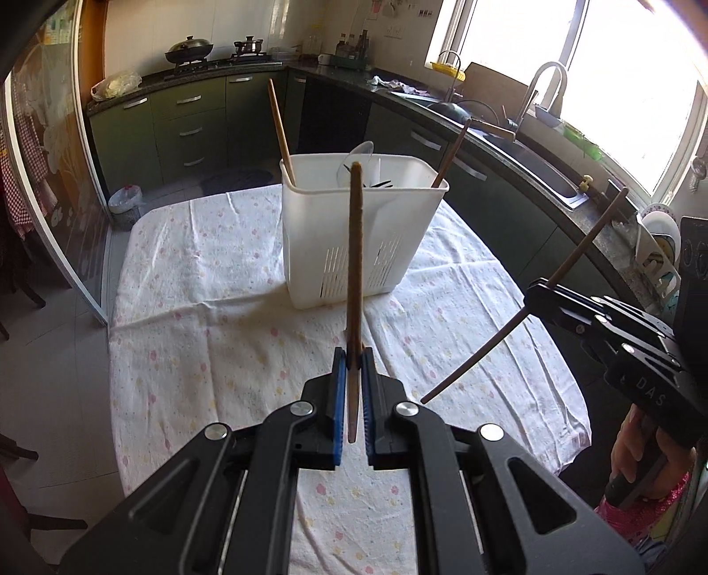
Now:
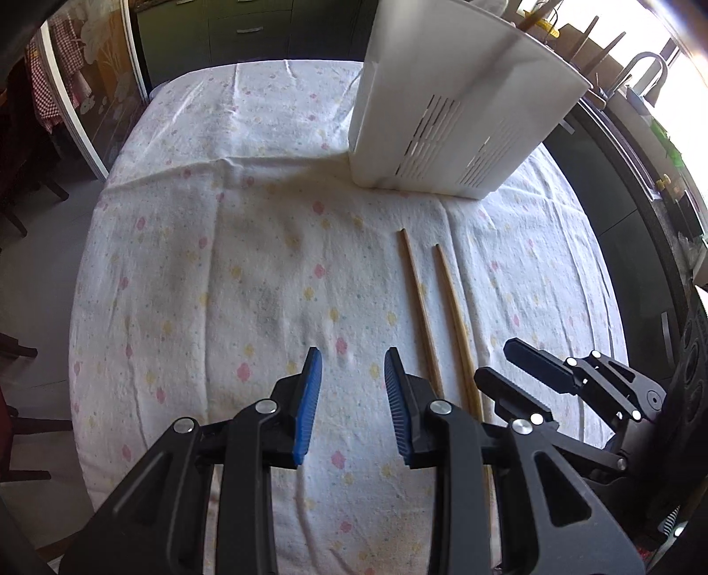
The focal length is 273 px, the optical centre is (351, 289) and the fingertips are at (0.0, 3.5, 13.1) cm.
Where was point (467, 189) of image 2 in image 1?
[377, 289]
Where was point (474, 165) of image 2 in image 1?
[374, 275]
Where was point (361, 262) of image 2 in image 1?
[309, 363]
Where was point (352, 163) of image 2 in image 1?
[290, 293]
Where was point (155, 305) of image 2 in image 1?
[181, 412]
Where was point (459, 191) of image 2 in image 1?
[371, 292]
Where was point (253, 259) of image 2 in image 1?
[239, 374]
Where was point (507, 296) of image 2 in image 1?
[421, 359]
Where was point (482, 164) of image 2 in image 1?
[380, 271]
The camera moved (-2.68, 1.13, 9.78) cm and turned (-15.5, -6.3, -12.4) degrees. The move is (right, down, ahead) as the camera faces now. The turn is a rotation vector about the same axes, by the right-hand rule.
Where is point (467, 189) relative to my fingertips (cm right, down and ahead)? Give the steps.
Match in image 1: (377, 289)
Lens distortion: too large to triangulate
Estimated depth ≈ 21.0 cm
Right of the camera ≈ 10.1 cm
Down from the camera ≈ -8.8 cm
From the fingertips = (right, down, depth) - fingertips = (10.1, -8.8, 21.0) - (0.0, 3.5, 13.1) = (10.1, -12.3, 7.9) cm
Is that point where the fingertips would close? no
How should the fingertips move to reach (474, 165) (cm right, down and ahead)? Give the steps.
Match in image 1: (374, 275)
Lens distortion: too large to triangulate
Estimated depth ≈ 17.9 cm
Right of the camera ≈ 9.5 cm
Down from the camera ≈ -9.6 cm
From the fingertips = (right, down, depth) - fingertips = (9.5, -9.6, 17.9) - (0.0, 3.5, 13.1) = (9.5, -13.1, 4.8) cm
Is that point where the fingertips would close? no
